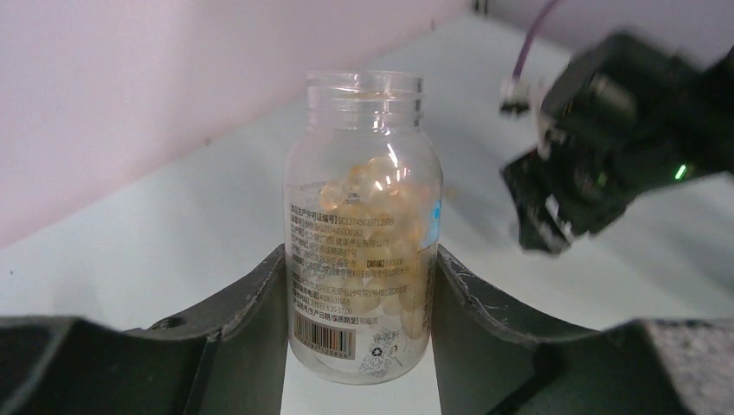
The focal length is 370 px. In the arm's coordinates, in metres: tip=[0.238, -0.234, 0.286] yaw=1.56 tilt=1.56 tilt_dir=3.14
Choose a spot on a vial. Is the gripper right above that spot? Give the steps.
Vial: at (363, 176)
Spot straight below the gripper: (365, 255)
Error right in the image ≈ 0.007 m
Error up in the image ≈ -0.012 m (measured in the arm's xy plane; from this camera angle, the point appears above the landing spot)
Image right, in the arm's axes = (cos(yaw), sin(yaw)) = (cos(1.56), sin(1.56)) = (0.011, 1.000)
Image up, in the arm's axes = (-sin(yaw), cos(yaw)) = (-1.000, 0.011)
Move = error right * image right + error up * image up = 0.007 * (0.011, 1.000) + (-0.012) * (-1.000, 0.011) = (0.012, 0.007) m
New position = tip + move = (0.238, -0.234) + (0.012, 0.007) = (0.250, -0.227) m
Length of the move = sqrt(0.012^2 + 0.007^2) = 0.014 m
Lined up (within 0.02 m)? 0.014 < 0.02, so yes
